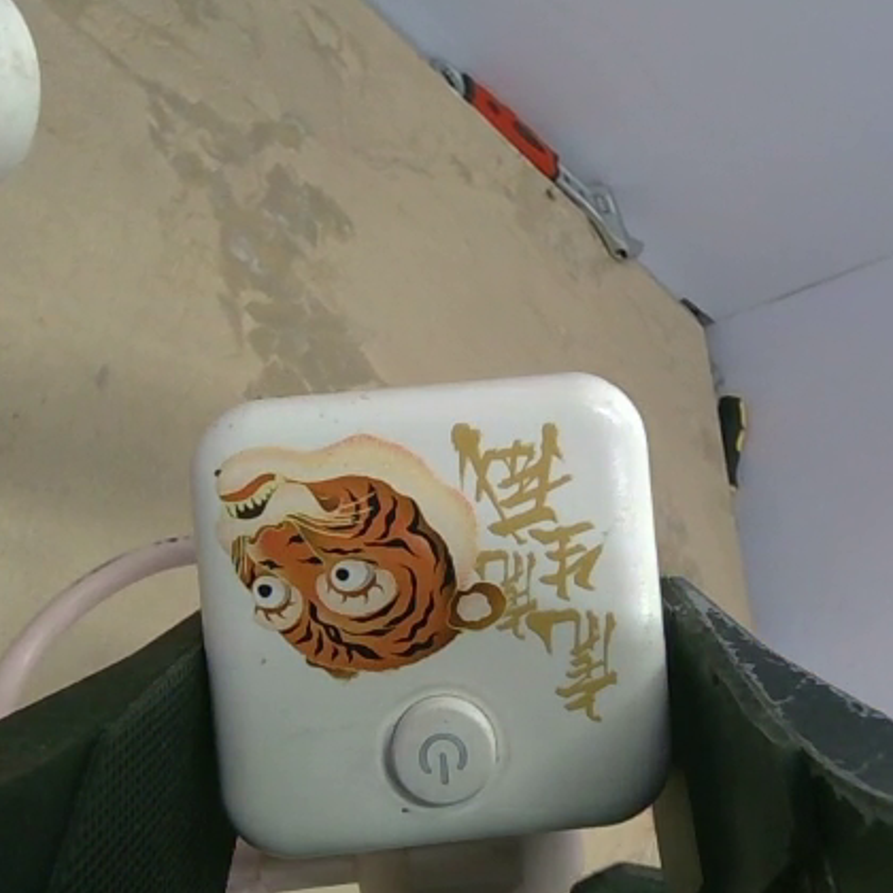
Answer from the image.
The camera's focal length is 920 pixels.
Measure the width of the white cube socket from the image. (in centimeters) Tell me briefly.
The white cube socket: about 5.3 centimeters.
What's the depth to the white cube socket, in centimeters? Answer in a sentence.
That's 10.6 centimeters.
